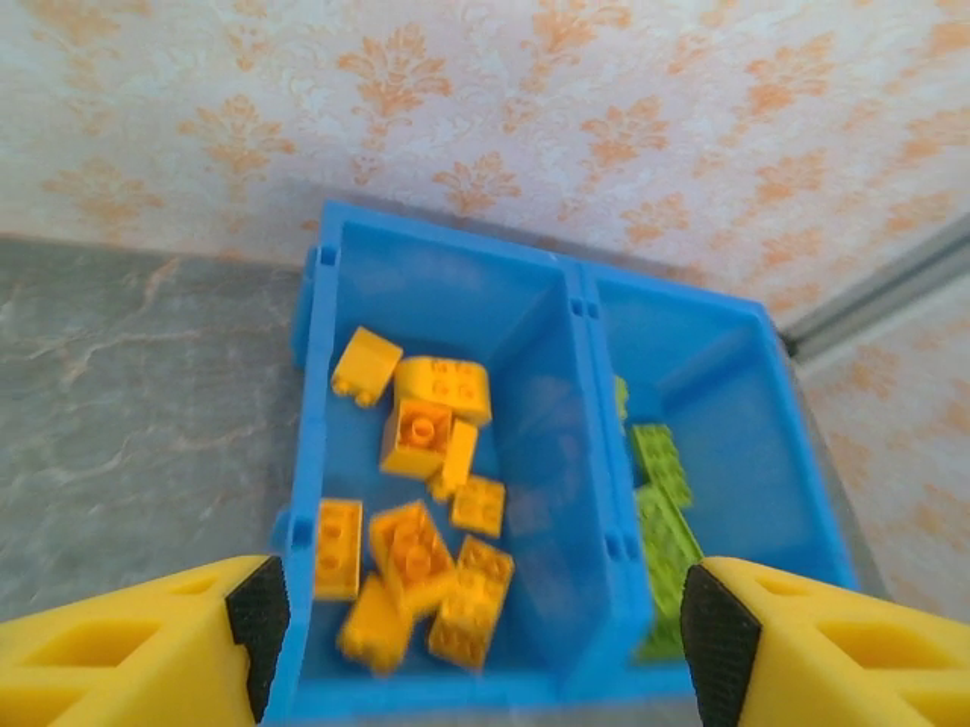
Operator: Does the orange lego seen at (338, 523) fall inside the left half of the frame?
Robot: Yes
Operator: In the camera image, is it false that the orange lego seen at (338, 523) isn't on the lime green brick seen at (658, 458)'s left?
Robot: Yes
